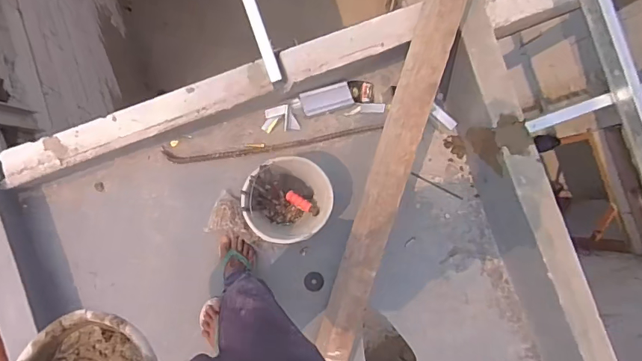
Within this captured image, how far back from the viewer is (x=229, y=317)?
30.31 inches

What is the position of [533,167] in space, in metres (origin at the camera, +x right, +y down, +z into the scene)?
(0.589, -0.033, 1.265)

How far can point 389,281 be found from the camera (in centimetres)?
139.4

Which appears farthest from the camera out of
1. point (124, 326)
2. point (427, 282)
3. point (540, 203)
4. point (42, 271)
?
point (427, 282)

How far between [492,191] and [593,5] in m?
0.60

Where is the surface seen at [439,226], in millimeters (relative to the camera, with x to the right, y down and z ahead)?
(372, 147, 1412)

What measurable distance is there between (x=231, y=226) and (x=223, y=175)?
15.9 centimetres

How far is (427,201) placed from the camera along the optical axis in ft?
4.67

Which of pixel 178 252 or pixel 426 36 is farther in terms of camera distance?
pixel 178 252

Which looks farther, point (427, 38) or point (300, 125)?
point (300, 125)

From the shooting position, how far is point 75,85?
2.00 meters

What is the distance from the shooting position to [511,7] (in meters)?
1.67

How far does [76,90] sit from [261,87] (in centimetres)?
128.7

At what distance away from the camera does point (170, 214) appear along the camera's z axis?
1.28 metres

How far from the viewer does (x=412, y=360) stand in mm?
755

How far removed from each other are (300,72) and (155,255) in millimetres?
685

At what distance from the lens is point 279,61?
4.026 feet

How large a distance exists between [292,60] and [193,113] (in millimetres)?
311

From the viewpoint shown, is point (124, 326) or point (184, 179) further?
point (184, 179)

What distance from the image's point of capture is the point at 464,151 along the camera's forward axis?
4.739 ft

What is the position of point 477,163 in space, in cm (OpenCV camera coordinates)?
(48.2, -5.2, 139.7)

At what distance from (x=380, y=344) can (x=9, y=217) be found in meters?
1.02

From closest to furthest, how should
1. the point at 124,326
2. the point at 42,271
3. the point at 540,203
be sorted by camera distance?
the point at 124,326 < the point at 42,271 < the point at 540,203
